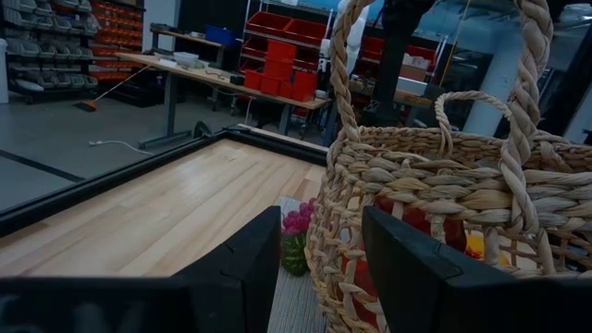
Operator: Locate a woven basket and estimate the distance from the camera (feet).
Robot: x=435, y=203, 0.5 feet
Operator: Locate a wooden table and estimate the distance from the camera (feet).
Robot: x=158, y=213, 1.4 feet
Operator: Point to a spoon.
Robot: This photo doesn't show any spoon.
